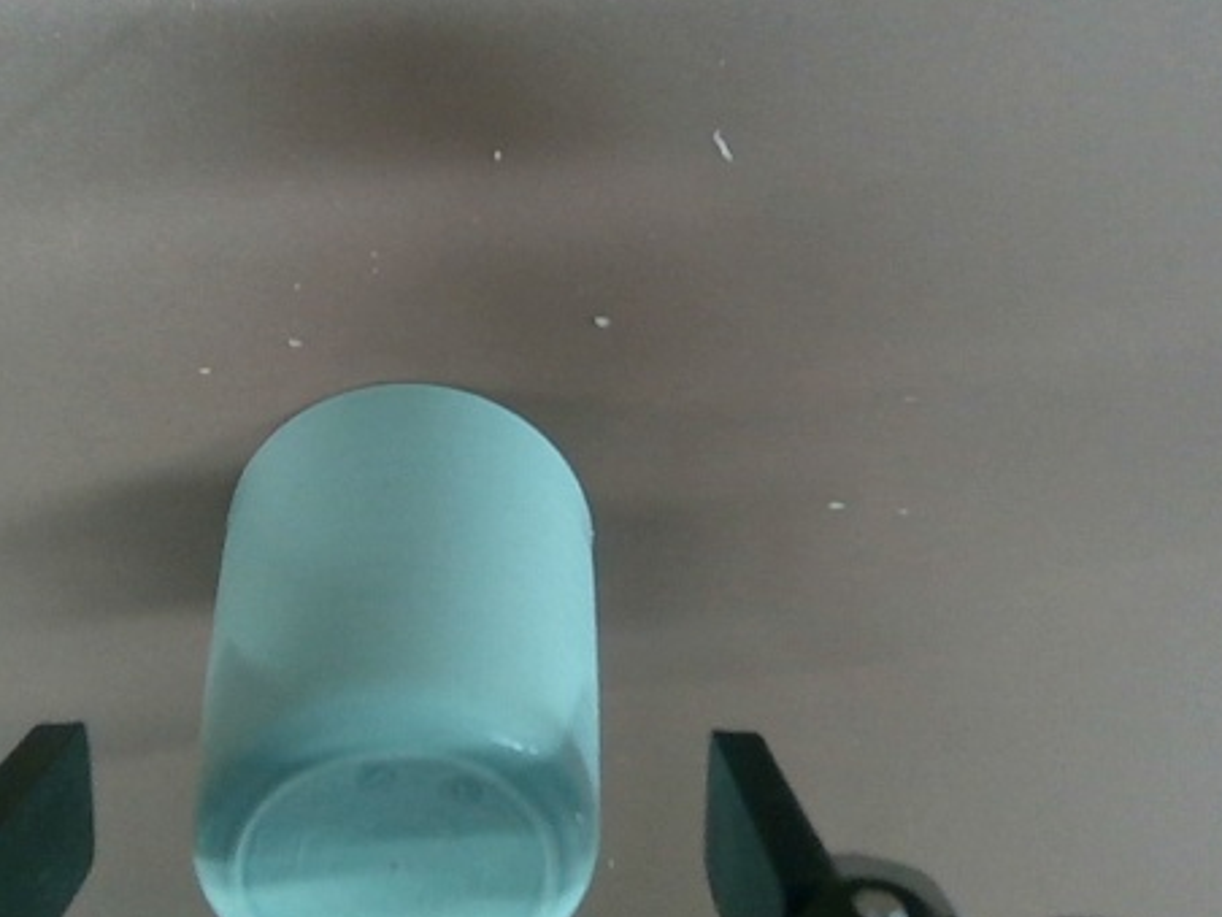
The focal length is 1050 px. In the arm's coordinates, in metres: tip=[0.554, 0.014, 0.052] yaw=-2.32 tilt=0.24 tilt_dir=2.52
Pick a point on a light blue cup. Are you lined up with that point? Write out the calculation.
Light blue cup: at (398, 804)
Spot straight below the gripper: (411, 755)
Gap right in the image ≈ 0.000 m
Gap up in the image ≈ 0.013 m (measured in the arm's xy plane; from this camera angle, the point appears below the landing spot)
Image right, in the arm's axes = (cos(yaw), sin(yaw)) = (cos(-2.32), sin(-2.32)) = (-0.681, -0.732)
Image up, in the arm's axes = (-sin(yaw), cos(yaw)) = (0.732, -0.681)
Move = gap right × image right + gap up × image up = 0.000 × (-0.681, -0.732) + 0.013 × (0.732, -0.681) = (0.010, -0.009) m
Goal = tip + move = (0.554, 0.014) + (0.010, -0.009) = (0.564, 0.005) m
Length of the move = √(0.010² + (-0.009)²) = 0.013 m
Lined up (within 0.02 m)? 0.013 < 0.02, so yes
